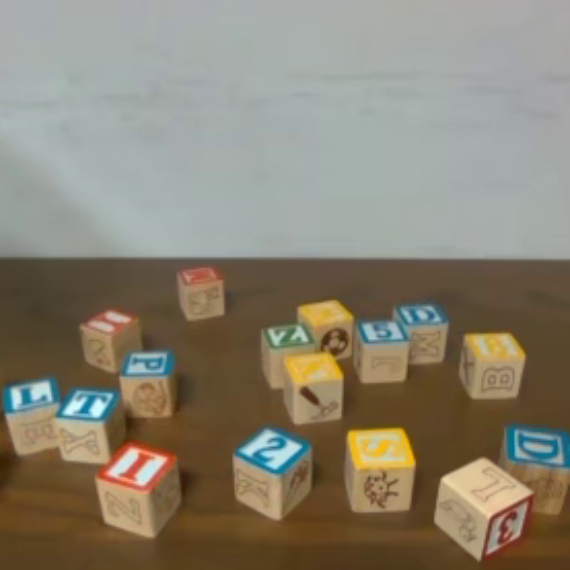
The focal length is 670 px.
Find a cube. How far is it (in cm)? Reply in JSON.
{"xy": [484, 501], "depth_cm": 29.6}
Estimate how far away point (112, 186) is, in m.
0.60
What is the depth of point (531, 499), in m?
0.30
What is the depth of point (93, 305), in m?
0.55
